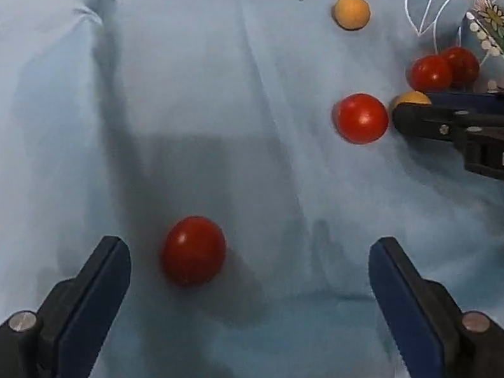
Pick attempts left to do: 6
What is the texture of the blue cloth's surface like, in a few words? Wrinkled with soft creases
Hey, how wide's the red tomato at (193, 250), in cm? Tell me briefly. Roughly 2.5 centimetres.
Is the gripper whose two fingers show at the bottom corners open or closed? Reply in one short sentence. The gripper is open.
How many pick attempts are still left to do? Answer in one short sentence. There are 6 pick attempts left to do.
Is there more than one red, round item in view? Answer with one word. Yes
